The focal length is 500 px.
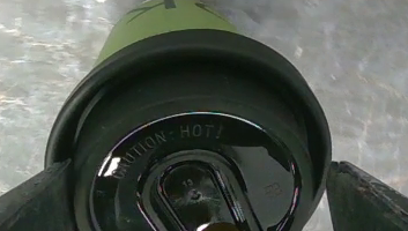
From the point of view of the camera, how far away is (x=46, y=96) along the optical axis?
0.882 feet

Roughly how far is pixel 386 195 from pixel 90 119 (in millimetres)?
81

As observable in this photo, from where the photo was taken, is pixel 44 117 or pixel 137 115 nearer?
pixel 137 115

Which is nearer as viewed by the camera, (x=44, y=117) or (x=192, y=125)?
(x=192, y=125)

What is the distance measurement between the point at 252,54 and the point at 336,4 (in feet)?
0.437

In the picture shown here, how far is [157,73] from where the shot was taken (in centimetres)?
13.8

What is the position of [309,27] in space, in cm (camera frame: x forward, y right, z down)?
(25.9, 5.5, -4.6)

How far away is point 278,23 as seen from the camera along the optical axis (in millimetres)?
257

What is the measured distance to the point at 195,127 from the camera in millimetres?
135

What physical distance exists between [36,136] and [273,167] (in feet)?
0.583

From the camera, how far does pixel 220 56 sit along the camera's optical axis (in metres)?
0.138

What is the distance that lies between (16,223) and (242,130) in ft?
0.206

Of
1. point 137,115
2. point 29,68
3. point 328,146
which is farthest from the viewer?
point 29,68

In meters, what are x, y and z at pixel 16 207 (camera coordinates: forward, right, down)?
(0.105, -0.039, 0.019)

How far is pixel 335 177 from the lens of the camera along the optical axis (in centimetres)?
14.1

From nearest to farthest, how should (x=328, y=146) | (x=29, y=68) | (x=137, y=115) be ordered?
(x=137, y=115) → (x=328, y=146) → (x=29, y=68)

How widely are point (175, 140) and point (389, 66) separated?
0.177 m

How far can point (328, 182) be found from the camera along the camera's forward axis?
14.8 centimetres

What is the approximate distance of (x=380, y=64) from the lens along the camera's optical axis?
0.271 m

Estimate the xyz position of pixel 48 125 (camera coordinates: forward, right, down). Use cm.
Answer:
(27.7, -8.6, 0.5)

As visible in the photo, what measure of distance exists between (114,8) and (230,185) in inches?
5.45

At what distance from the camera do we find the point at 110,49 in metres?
0.188
